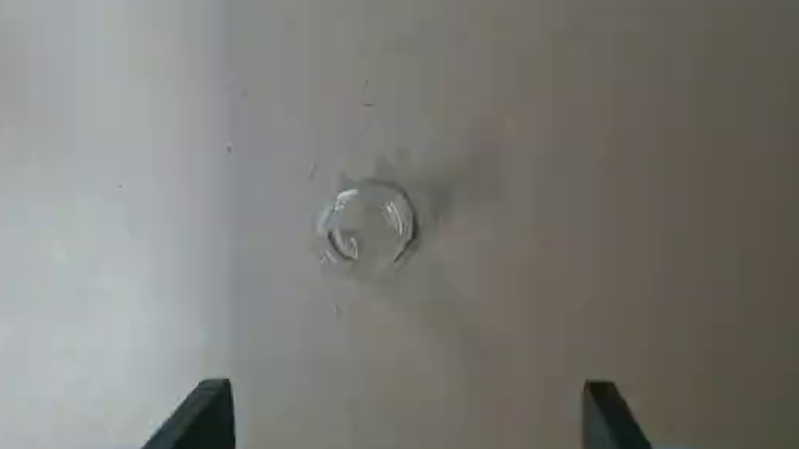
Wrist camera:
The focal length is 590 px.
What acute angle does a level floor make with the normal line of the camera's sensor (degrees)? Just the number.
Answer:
81
